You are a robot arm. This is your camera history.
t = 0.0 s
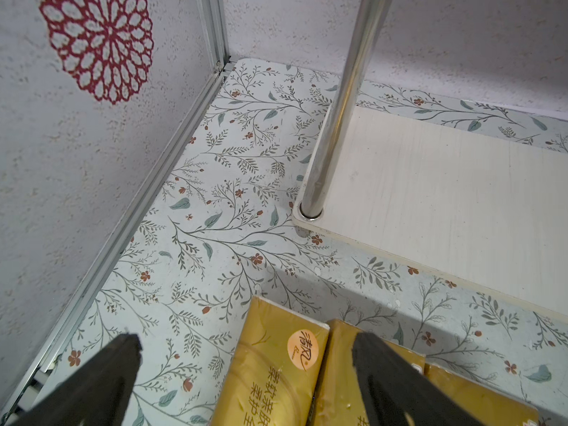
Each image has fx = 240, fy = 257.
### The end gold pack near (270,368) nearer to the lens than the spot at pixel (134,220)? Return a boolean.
True

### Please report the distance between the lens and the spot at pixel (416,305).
Approximately 32.4 cm

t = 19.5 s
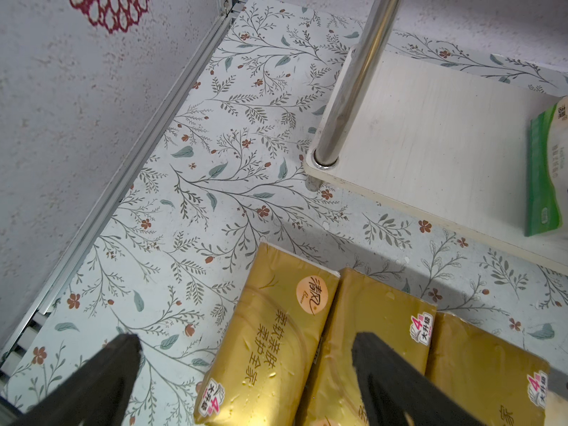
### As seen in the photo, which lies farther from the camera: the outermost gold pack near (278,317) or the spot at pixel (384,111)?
The spot at pixel (384,111)

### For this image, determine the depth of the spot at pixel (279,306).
Approximately 21.5 cm

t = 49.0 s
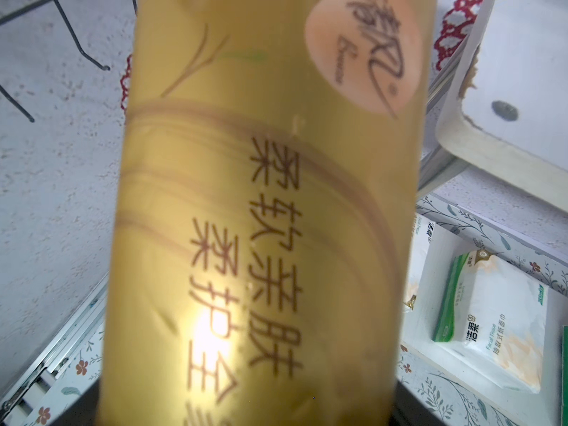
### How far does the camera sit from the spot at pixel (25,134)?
Approximately 19.8 cm

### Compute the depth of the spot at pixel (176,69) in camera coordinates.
Approximately 5.4 cm

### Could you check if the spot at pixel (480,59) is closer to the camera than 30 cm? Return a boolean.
True

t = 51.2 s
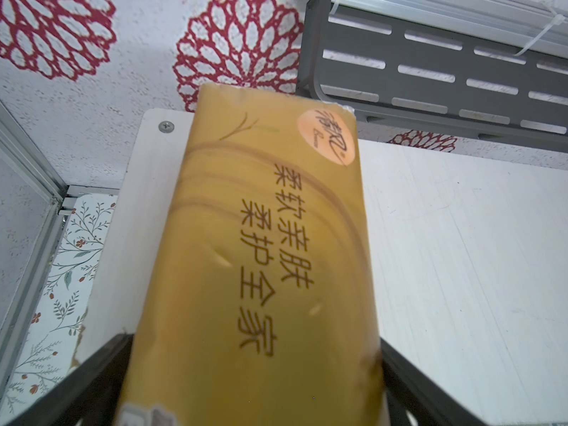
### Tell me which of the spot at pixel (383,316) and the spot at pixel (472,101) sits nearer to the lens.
The spot at pixel (383,316)

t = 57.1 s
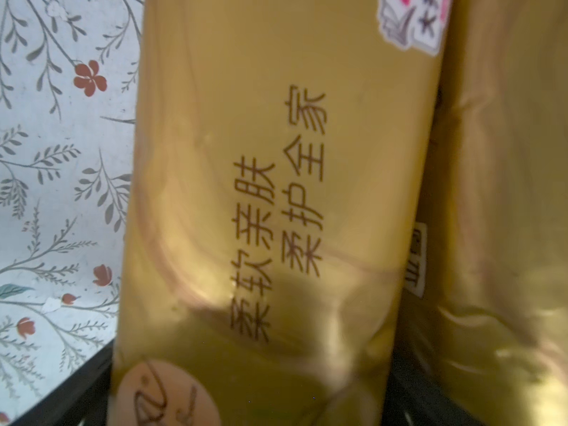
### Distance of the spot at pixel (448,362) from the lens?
Approximately 7.7 cm

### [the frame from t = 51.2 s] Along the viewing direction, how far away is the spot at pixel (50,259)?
Approximately 40.1 cm

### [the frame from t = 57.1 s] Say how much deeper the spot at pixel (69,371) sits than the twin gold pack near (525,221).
Approximately 6.0 cm

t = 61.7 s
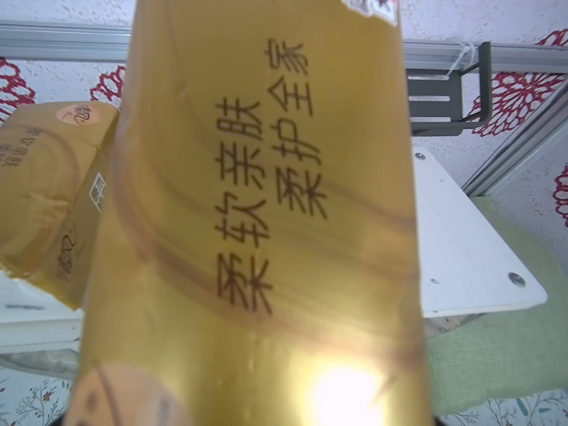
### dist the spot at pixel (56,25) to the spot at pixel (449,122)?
Approximately 55.1 cm

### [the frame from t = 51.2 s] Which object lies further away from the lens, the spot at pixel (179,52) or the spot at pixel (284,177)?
The spot at pixel (179,52)

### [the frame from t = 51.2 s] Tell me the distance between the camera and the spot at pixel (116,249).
Approximately 13.1 cm

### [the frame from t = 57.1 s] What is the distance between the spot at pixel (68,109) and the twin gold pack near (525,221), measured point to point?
Approximately 19.2 cm

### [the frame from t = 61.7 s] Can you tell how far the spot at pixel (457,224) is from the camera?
Approximately 26.6 cm

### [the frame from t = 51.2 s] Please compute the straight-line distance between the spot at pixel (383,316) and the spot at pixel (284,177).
Approximately 12.1 cm

